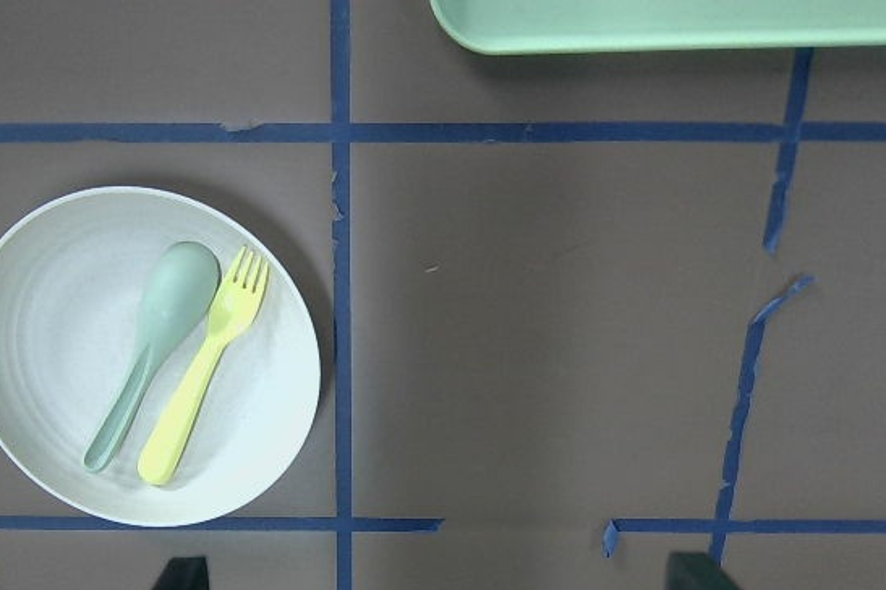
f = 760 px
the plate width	20 cm
